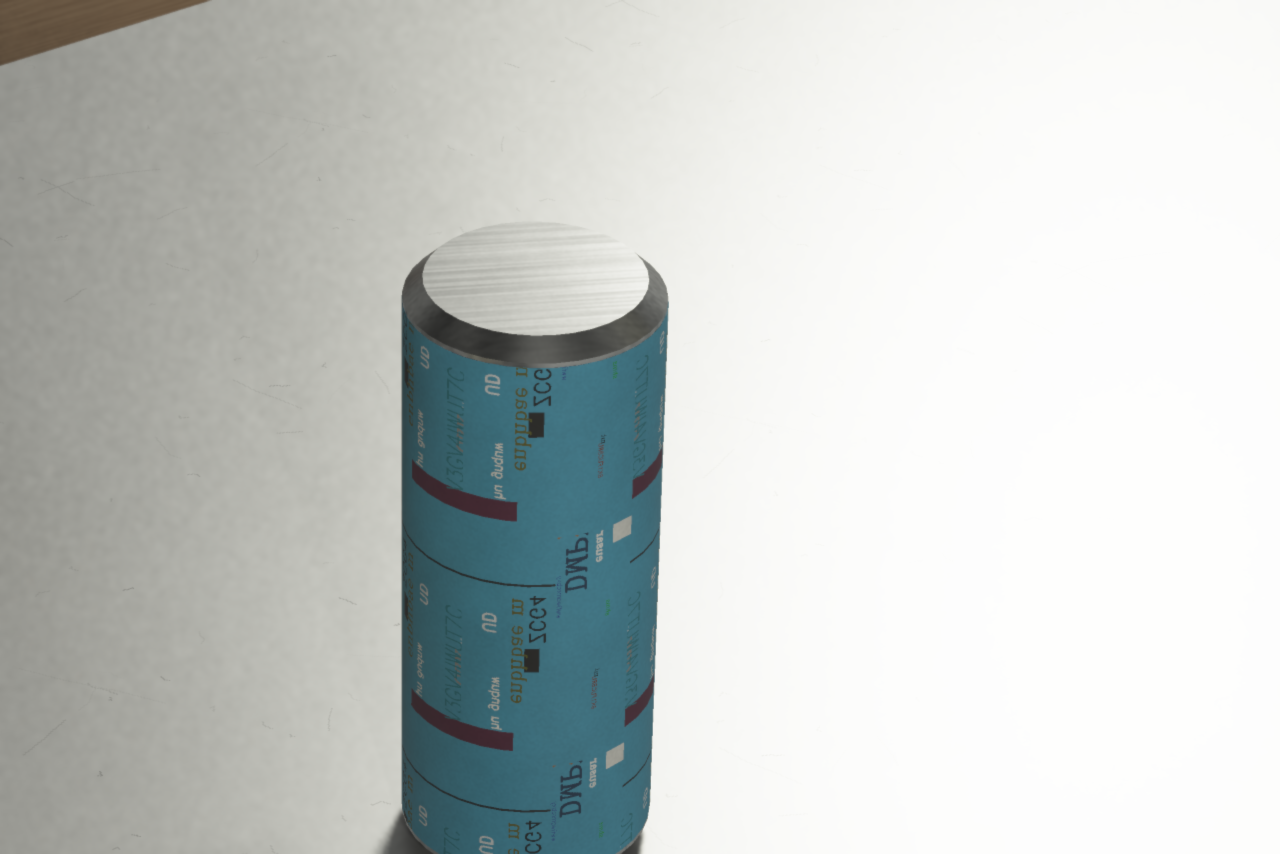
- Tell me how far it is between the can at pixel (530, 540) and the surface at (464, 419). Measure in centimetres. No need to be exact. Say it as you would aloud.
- three centimetres
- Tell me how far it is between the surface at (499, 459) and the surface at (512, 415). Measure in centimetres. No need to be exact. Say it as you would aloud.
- one centimetre
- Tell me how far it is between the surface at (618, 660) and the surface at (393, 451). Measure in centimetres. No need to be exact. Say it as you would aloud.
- eighteen centimetres
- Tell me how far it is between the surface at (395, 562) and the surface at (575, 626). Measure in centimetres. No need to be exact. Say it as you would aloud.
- fifteen centimetres
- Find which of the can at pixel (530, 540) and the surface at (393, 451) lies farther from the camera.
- the surface at (393, 451)
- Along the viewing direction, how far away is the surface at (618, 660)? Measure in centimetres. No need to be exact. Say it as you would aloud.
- ninety-two centimetres
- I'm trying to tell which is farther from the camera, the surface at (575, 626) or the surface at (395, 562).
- the surface at (395, 562)
